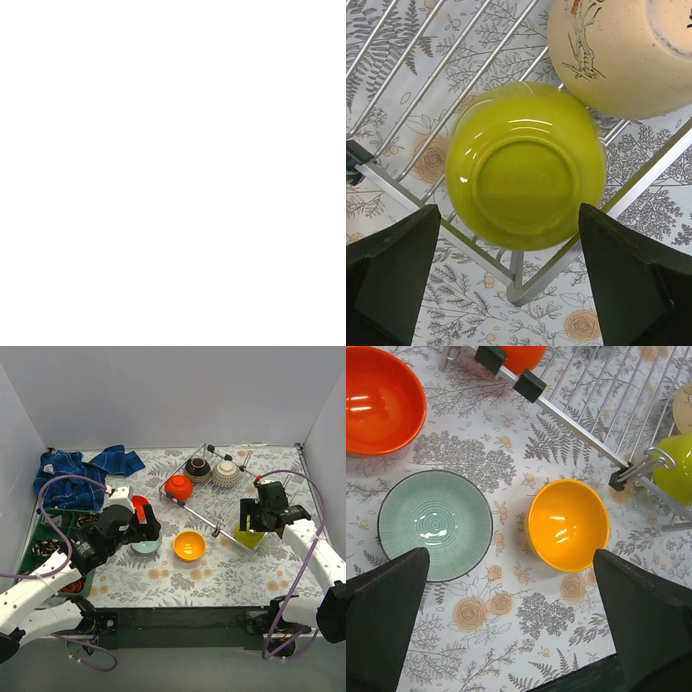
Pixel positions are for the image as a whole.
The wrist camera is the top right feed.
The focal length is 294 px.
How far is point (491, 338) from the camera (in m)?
0.30
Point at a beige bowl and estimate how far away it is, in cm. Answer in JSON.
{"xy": [660, 43], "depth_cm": 12.5}
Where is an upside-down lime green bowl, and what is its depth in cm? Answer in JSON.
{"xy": [526, 165], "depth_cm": 15.5}
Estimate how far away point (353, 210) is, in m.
0.27
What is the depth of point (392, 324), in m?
0.09
